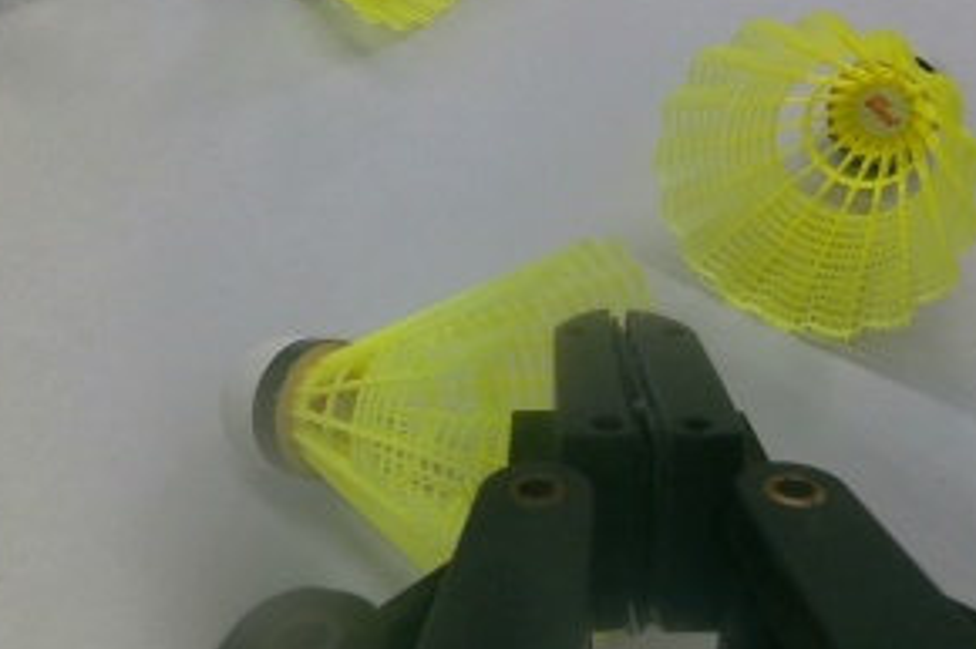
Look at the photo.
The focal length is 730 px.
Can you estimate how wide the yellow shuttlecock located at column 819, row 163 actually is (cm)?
6.2 centimeters.
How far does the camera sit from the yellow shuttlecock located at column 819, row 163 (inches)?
7.1 inches.
